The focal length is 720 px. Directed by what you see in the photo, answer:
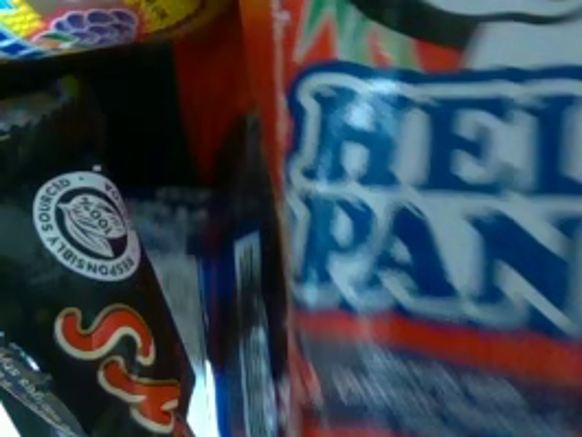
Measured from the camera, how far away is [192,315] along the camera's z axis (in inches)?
4.97

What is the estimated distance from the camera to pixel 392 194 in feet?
0.268

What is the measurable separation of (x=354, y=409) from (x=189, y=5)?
0.077m

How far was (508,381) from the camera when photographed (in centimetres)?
8.1

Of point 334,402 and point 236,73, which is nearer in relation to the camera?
point 334,402

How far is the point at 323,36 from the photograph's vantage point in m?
0.082

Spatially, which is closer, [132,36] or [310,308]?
[310,308]

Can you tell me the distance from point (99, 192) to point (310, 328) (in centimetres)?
5.0

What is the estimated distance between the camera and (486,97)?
0.078 m

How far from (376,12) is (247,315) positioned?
2.29 inches

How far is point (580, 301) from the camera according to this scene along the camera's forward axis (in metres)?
0.078

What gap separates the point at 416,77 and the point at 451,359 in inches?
1.21

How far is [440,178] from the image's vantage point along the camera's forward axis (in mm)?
80

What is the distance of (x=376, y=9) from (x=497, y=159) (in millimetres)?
20

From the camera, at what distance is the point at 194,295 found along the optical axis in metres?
0.126

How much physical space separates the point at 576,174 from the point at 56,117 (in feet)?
0.307

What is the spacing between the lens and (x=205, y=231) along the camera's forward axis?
0.419 feet

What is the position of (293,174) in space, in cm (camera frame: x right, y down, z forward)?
(0.0, -0.5, 8.5)

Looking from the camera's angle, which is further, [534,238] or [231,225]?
[231,225]

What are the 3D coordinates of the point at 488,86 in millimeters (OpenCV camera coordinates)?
(19, -13, 78)

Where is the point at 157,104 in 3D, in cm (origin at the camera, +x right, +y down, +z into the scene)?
(-3.1, -2.7, 16.5)
